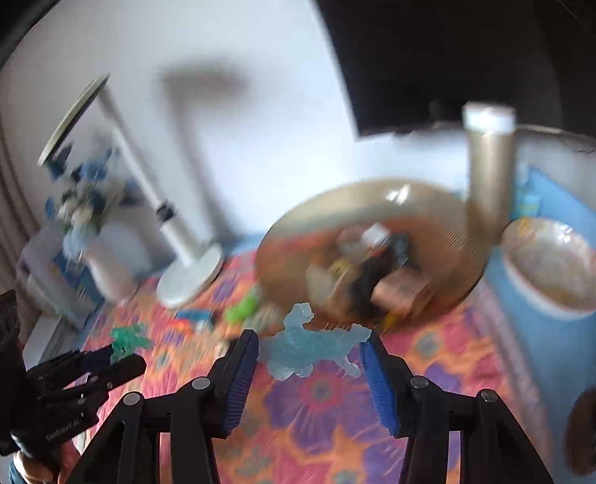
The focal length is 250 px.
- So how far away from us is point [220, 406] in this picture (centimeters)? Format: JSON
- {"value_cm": 6.3}
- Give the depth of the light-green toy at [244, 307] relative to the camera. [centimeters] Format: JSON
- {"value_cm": 29.1}
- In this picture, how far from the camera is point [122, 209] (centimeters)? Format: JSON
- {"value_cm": 44.8}
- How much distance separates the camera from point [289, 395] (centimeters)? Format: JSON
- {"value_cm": 19.5}
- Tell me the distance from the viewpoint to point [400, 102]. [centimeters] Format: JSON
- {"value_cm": 25.1}
